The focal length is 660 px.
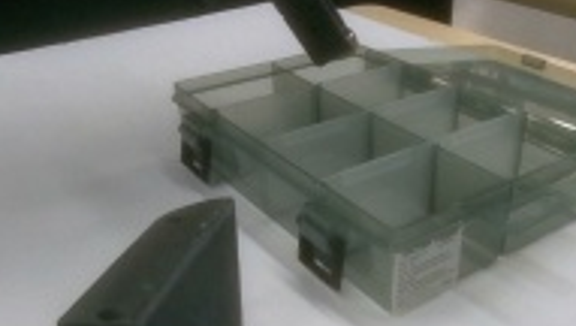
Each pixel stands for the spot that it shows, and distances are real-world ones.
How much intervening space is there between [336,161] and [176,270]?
0.846ft

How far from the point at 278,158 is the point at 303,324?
7.3 cm

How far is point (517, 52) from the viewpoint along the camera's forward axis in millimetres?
591

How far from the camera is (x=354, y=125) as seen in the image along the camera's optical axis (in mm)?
330

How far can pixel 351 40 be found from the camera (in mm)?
371

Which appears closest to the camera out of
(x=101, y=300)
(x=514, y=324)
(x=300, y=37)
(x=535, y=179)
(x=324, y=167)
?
(x=101, y=300)

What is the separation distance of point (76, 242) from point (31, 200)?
53 mm

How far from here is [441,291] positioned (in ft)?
0.854

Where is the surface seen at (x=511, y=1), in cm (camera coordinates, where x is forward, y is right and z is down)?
(192.2, 67.2, -48.7)

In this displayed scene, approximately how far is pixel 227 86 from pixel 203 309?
308 mm

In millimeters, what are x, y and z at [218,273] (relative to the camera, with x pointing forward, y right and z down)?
(91, -9, 15)

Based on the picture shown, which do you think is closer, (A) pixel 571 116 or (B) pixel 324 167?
(B) pixel 324 167

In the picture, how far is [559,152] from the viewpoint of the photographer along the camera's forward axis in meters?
0.313

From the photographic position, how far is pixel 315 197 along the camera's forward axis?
0.268 metres

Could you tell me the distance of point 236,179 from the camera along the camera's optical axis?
0.336 m

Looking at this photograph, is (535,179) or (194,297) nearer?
(194,297)

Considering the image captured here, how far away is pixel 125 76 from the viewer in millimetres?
507
